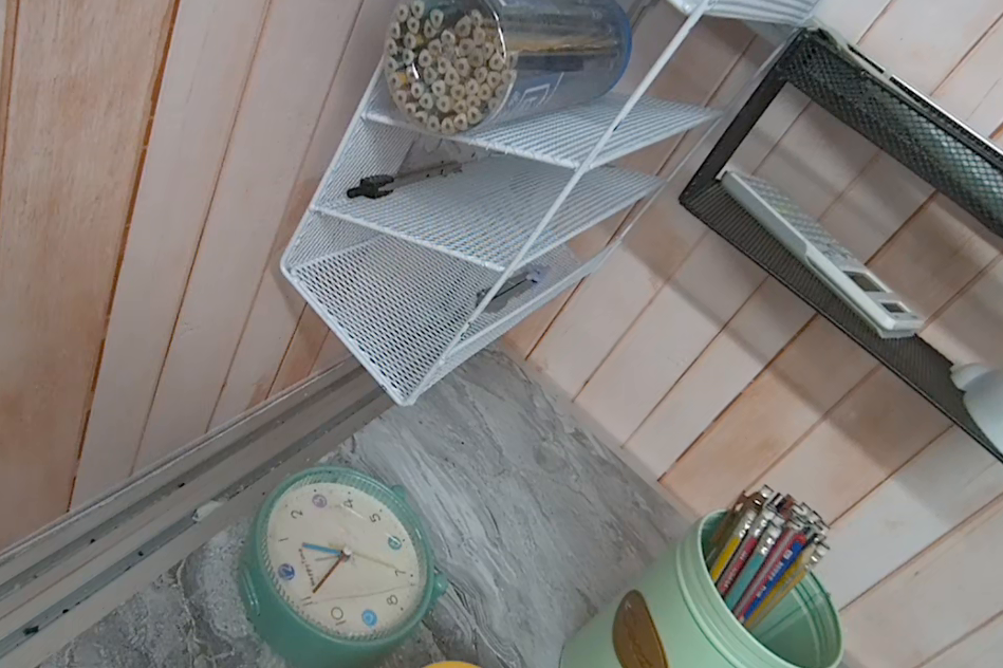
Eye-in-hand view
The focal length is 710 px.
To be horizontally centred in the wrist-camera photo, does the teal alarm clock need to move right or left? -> Right
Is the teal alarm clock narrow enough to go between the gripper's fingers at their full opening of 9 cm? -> Nope
